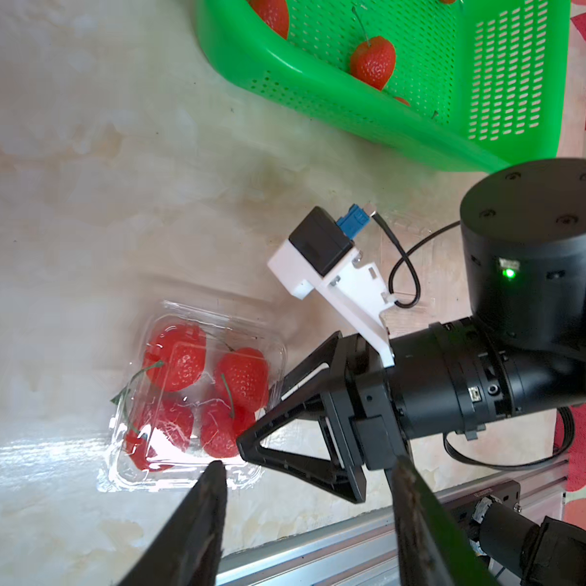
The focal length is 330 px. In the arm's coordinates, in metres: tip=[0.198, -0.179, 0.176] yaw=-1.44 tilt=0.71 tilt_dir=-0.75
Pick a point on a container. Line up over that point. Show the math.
Container: at (175, 426)
Where the gripper would land: (190, 368)
Error right in the image: about -0.008 m
Error up in the image: about -0.034 m
Image right, in the arm's axes = (cos(yaw), sin(yaw)) = (cos(-1.44), sin(-1.44)) = (0.130, -0.991)
Image up, in the arm's axes = (-sin(yaw), cos(yaw)) = (0.991, 0.130)
Move = error right * image right + error up * image up = -0.008 * (0.130, -0.991) + (-0.034) * (0.991, 0.130) = (-0.035, 0.004) m
Goal = tip + move = (0.198, -0.179) + (-0.035, 0.004) = (0.163, -0.175) m
Distance to move = sqrt((-0.035)^2 + 0.004^2) = 0.035 m
Lined up before moving (within 0.02 m)? 0.035 >= 0.02, so no
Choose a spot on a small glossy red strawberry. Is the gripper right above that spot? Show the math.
Small glossy red strawberry: at (223, 428)
Where the gripper would land: (190, 368)
Error right in the image: about 0.022 m
Error up in the image: about -0.041 m
Image right, in the arm's axes = (cos(yaw), sin(yaw)) = (cos(-1.44), sin(-1.44)) = (0.130, -0.991)
Image up, in the arm's axes = (-sin(yaw), cos(yaw)) = (0.991, 0.130)
Move = error right * image right + error up * image up = 0.022 * (0.130, -0.991) + (-0.041) * (0.991, 0.130) = (-0.038, -0.027) m
Goal = tip + move = (0.198, -0.179) + (-0.038, -0.027) = (0.160, -0.206) m
Distance to move = sqrt((-0.038)^2 + (-0.027)^2) = 0.047 m
Lined up (within 0.02 m)? 0.047 >= 0.02, so no
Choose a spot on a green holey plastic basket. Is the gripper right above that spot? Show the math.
Green holey plastic basket: at (481, 66)
Where the gripper would land: (190, 368)
Error right in the image: about 0.325 m
Error up in the image: about 0.272 m
Image right, in the arm's axes = (cos(yaw), sin(yaw)) = (cos(-1.44), sin(-1.44)) = (0.130, -0.991)
Image up, in the arm's axes = (-sin(yaw), cos(yaw)) = (0.991, 0.130)
Move = error right * image right + error up * image up = 0.325 * (0.130, -0.991) + 0.272 * (0.991, 0.130) = (0.312, -0.287) m
Goal = tip + move = (0.198, -0.179) + (0.312, -0.287) = (0.510, -0.466) m
Distance to move = sqrt(0.312^2 + (-0.287)^2) = 0.424 m
Lined up (within 0.02 m)? 0.424 >= 0.02, so no
